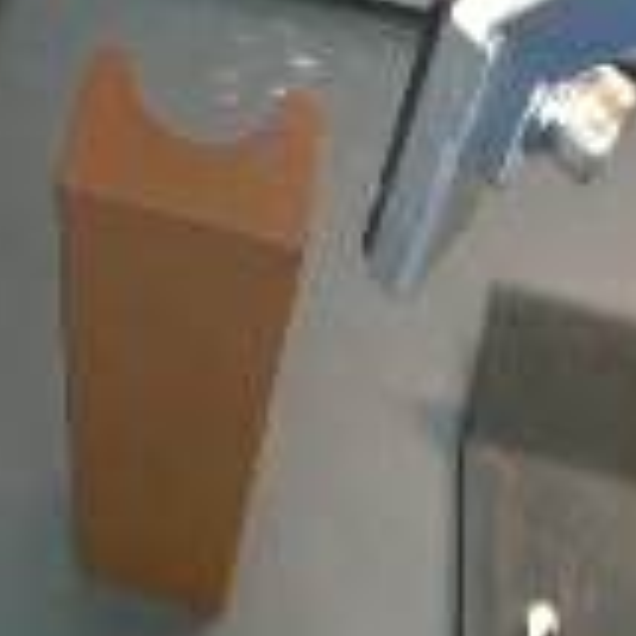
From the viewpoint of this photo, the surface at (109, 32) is 38.3 cm away.
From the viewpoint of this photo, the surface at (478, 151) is 11.3 cm away.
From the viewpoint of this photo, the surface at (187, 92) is 37.7 cm away.
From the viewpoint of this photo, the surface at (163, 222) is 17.1 cm away.
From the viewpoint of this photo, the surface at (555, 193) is 38.9 cm away.
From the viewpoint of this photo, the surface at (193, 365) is 20.1 cm away.
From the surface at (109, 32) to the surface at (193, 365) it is 21.6 cm.
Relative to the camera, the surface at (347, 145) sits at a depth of 38.1 cm.
